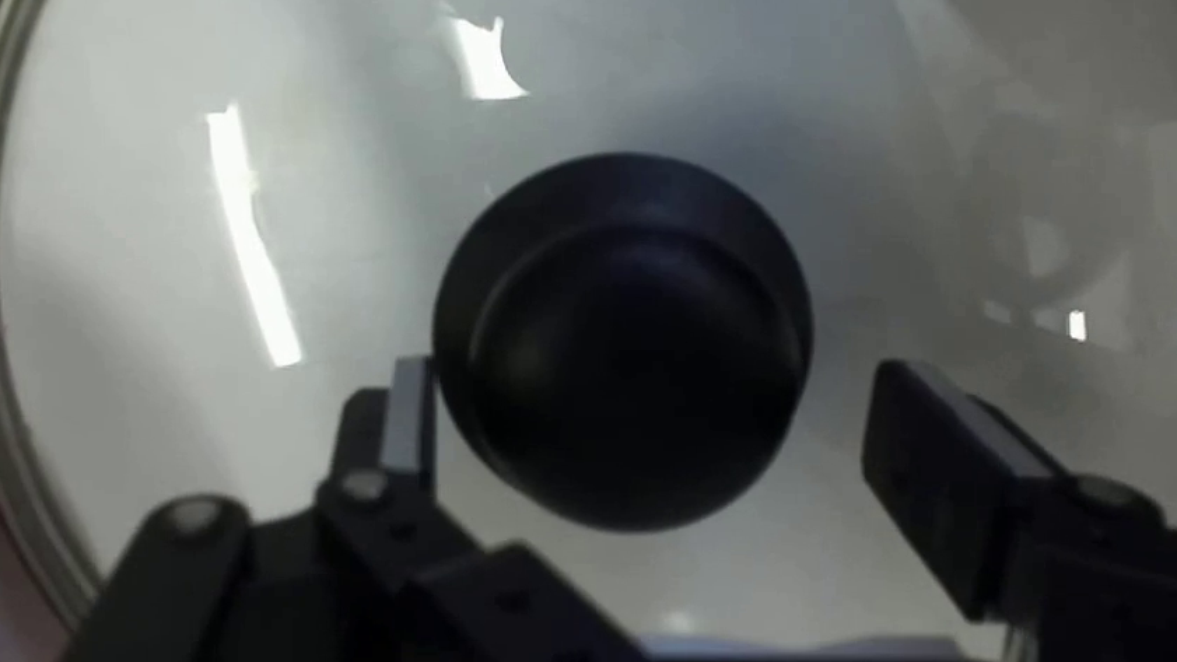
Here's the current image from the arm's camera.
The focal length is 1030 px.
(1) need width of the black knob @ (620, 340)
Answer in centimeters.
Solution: 5.5 centimeters
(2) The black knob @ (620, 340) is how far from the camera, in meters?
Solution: 0.144 meters
